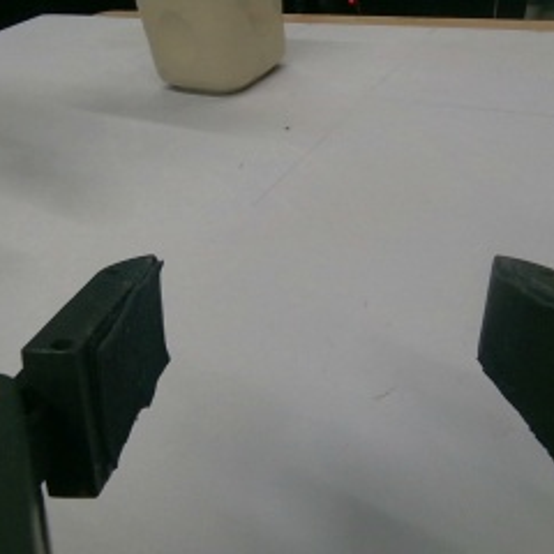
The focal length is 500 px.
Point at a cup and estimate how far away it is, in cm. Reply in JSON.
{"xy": [211, 42], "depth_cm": 32.2}
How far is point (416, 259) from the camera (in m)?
0.197
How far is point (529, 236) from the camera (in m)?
0.199
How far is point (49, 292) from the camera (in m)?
0.210
